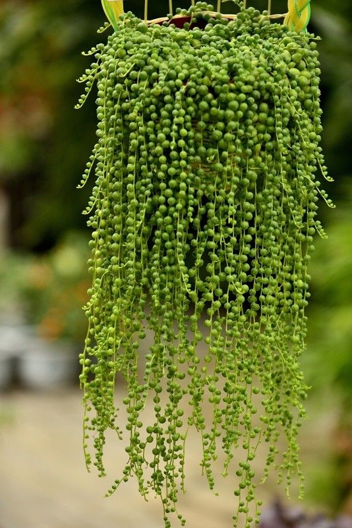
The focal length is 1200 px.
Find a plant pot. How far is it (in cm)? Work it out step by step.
Pixel: (49, 365)
Endpoints: (18, 371), (77, 359)
Apparent size = √((77 − 18)² + (371 − 359)²) = 60 px
True size ≈ 24.0 cm
Depth = focal length × true size / apparent size = 1200 × 24.0 / 60 = 480.0 cm
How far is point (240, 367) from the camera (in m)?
2.480
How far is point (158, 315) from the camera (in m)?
2.480
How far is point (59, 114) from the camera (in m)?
5.193
